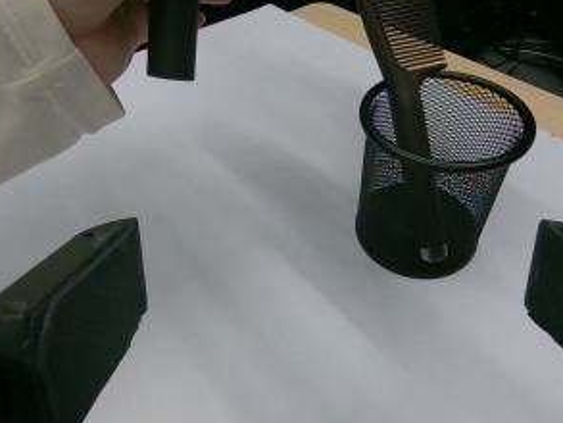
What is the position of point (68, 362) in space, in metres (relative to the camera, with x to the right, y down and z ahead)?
(-0.031, 0.022, 0.061)

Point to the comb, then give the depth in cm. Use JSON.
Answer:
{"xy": [400, 37], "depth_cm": 23.1}

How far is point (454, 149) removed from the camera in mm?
272

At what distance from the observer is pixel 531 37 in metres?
1.72

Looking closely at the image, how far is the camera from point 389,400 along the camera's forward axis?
216 mm

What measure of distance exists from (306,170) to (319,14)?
33.8cm

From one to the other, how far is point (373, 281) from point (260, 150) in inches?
6.14

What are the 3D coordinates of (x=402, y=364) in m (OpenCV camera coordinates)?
(0.067, 0.084, 0.228)

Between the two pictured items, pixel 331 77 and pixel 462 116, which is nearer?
pixel 462 116

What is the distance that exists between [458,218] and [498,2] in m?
1.83

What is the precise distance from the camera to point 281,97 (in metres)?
0.42

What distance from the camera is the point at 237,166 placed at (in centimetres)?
34.9

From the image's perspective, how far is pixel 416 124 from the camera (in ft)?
0.75

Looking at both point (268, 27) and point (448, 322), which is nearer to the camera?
point (448, 322)

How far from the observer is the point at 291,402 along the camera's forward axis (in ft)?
0.72

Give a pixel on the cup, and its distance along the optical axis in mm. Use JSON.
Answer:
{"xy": [442, 181], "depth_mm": 202}

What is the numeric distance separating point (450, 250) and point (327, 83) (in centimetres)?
24.1

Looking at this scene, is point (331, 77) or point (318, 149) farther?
point (331, 77)

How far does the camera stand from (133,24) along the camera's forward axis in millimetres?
230
